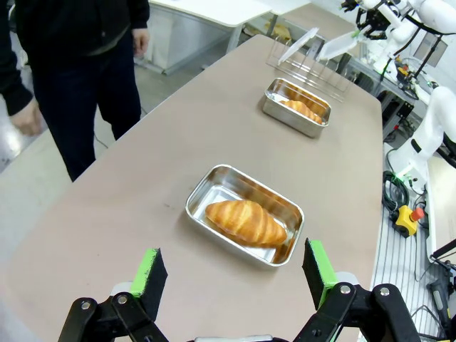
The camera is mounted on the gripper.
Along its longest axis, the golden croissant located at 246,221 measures 143 mm.
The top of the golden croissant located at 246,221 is 45 mm above the table.
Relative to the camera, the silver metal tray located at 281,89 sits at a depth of 706 mm.
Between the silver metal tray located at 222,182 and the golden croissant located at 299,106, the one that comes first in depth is the silver metal tray.
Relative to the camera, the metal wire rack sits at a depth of 923 mm.
